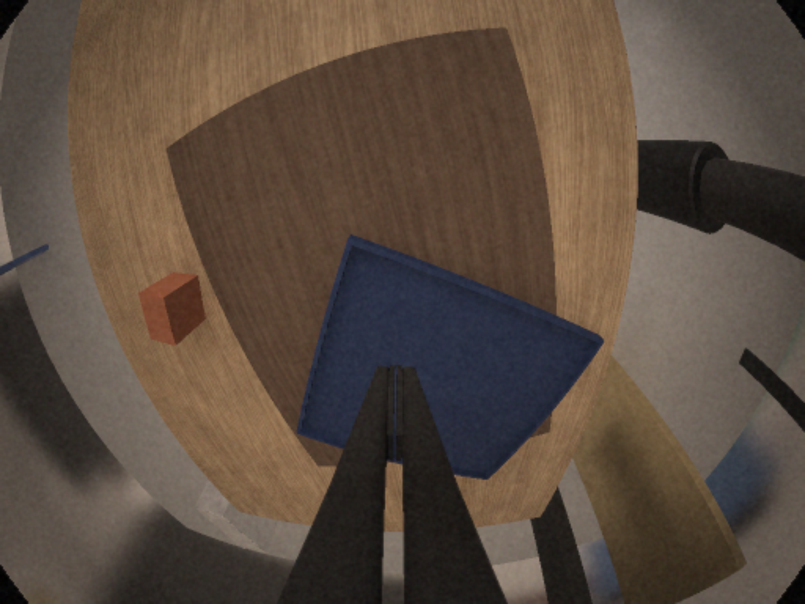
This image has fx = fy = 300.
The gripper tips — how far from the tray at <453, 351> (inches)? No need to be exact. 5 inches
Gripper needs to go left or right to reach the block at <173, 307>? left
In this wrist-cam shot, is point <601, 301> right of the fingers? yes
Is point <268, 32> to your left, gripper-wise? yes
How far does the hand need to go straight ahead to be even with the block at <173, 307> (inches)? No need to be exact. 3 inches
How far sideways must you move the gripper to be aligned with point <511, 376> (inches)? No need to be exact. right: 4 inches
